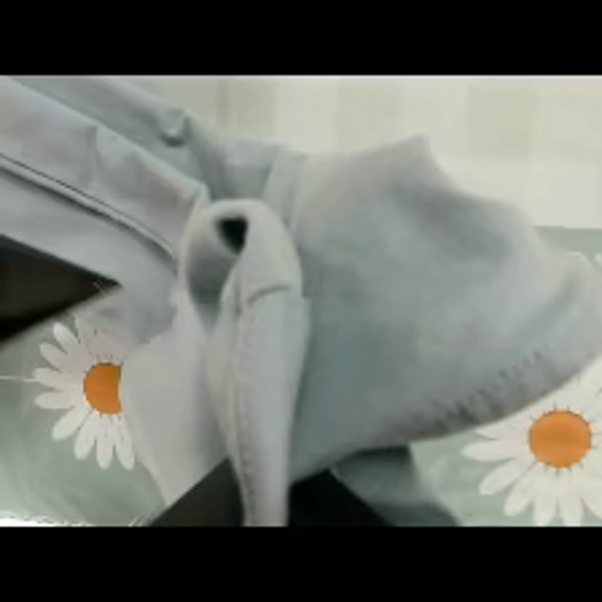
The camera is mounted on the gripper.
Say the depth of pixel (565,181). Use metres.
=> Pixel (565,181) sits about 0.373 m away.
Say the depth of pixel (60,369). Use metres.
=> Pixel (60,369) sits about 0.466 m away.
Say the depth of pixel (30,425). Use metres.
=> Pixel (30,425) sits about 0.480 m away.
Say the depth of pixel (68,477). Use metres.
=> Pixel (68,477) sits about 0.481 m away.
